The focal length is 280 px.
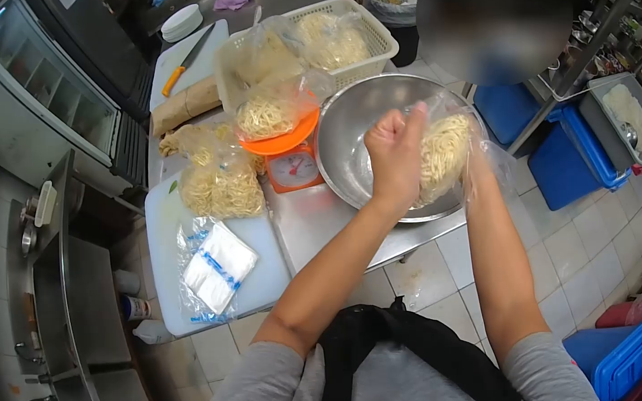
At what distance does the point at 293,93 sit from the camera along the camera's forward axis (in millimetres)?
481

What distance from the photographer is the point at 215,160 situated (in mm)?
499

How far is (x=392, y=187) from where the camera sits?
27.2cm

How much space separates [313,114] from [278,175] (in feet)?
0.524

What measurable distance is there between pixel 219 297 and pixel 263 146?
1.041 feet

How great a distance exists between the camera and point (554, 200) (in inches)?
47.68

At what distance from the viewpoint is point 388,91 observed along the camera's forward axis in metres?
0.445

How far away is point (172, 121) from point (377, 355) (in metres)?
0.802

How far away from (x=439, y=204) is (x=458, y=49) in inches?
62.84

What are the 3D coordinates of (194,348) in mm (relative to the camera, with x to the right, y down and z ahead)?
(-811, 878, 1394)

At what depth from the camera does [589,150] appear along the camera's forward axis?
80.2cm

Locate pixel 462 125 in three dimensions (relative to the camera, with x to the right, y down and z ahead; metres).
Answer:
(0.167, -0.094, 0.293)

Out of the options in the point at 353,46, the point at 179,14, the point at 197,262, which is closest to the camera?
the point at 197,262

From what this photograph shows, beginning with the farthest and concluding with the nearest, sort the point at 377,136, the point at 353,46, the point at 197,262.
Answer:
the point at 353,46, the point at 197,262, the point at 377,136

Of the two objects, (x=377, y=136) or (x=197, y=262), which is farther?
(x=197, y=262)

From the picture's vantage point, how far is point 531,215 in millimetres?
1265

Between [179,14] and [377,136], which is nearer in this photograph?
[377,136]

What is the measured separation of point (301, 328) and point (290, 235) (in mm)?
317

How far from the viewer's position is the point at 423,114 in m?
0.269

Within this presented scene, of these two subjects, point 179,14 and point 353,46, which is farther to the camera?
point 179,14

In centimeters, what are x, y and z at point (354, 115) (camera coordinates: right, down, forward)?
(5.9, -15.6, 48.5)

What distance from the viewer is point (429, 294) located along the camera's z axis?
1248mm

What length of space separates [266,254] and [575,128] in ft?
4.550
